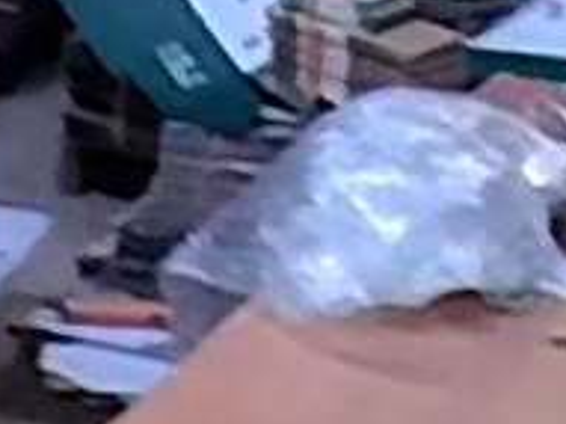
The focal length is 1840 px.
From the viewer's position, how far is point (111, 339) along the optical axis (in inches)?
95.17

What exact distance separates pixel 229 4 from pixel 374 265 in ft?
4.577

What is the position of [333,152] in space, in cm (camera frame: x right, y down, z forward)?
(3.9, -4.5, 140.4)

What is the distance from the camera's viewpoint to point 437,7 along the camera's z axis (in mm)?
2377

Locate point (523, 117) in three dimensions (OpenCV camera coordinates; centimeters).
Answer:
(19.7, -7.8, 149.9)

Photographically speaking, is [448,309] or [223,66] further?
[223,66]

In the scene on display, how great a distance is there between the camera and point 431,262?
131.9 centimetres

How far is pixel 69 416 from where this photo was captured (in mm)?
2599

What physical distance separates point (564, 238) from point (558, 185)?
1.74 inches

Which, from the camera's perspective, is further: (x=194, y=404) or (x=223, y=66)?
(x=223, y=66)

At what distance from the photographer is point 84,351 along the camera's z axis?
2446 mm

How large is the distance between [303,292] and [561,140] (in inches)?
11.32

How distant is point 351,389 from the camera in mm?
1296

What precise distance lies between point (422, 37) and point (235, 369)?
1087mm

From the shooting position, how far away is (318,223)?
4.492ft

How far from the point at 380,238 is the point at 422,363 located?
0.095 meters

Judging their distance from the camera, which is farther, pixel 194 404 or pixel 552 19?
pixel 552 19

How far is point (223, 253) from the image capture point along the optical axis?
139.6cm

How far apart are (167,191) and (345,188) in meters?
1.325

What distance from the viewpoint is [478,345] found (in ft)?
4.423

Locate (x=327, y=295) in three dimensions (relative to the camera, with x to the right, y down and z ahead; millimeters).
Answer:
(31, 58, 1287)
